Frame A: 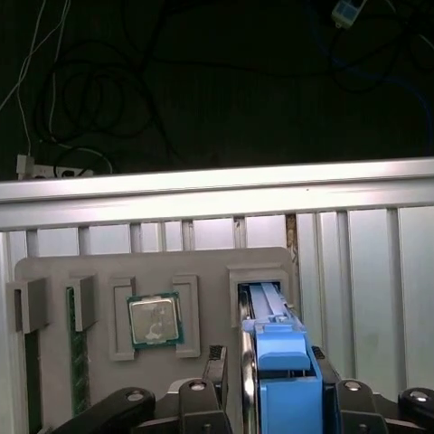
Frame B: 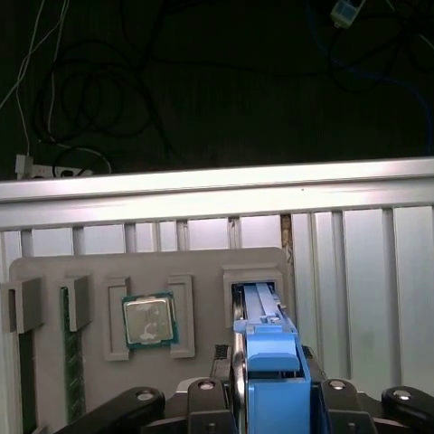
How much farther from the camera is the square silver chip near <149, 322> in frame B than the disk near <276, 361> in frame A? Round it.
14 cm.
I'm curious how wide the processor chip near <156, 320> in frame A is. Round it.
Approximately 4 cm.
